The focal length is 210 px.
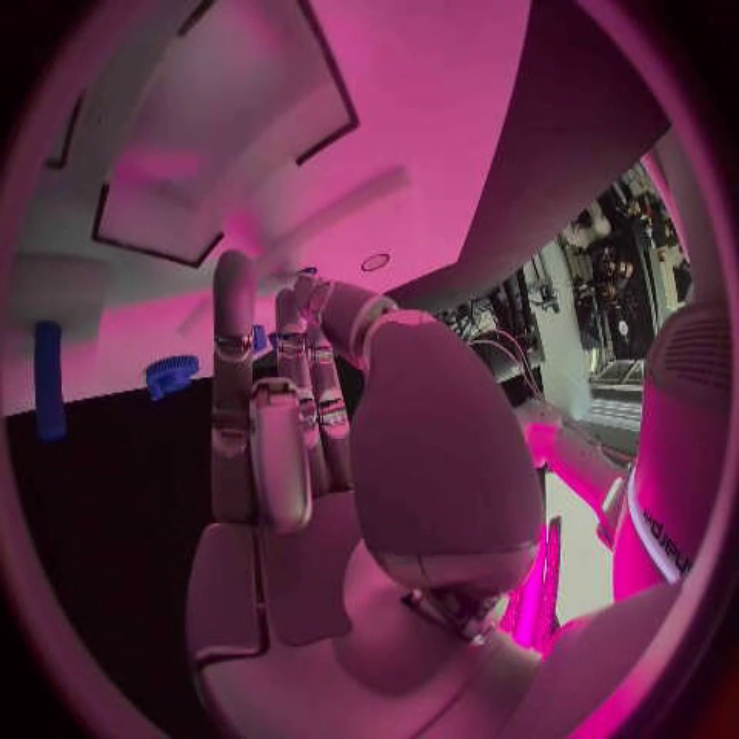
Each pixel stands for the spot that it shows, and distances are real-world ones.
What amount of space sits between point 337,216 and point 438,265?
0.159m

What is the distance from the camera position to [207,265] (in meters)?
0.080

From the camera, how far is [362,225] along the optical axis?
10.5 cm

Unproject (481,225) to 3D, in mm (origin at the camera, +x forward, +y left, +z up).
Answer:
(149, -102, 100)

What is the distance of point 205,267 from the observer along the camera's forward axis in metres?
0.081

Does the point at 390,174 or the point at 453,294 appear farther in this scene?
the point at 453,294

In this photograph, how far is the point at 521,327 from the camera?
19.23 inches

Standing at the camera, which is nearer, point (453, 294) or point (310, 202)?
point (310, 202)

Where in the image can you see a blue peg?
(48,381)

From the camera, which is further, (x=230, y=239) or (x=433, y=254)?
(x=433, y=254)

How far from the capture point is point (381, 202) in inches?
3.60

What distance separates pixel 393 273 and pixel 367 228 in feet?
0.281

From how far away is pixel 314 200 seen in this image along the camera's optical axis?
0.256 feet

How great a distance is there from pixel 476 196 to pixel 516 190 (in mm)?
39

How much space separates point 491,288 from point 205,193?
23.65 inches

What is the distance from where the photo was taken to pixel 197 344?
6.08 inches

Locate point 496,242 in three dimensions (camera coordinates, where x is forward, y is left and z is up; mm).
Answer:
(193, -151, 115)

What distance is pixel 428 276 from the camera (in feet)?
0.783
